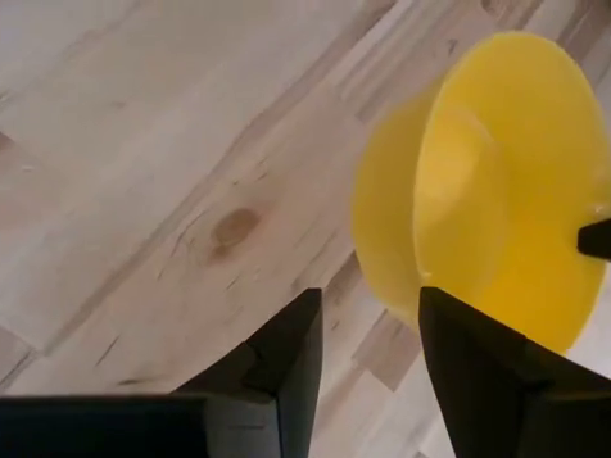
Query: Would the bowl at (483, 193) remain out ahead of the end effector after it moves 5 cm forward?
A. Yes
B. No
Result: A. Yes
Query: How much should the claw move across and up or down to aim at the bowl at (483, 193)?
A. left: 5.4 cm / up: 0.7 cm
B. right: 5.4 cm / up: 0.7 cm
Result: B. right: 5.4 cm / up: 0.7 cm
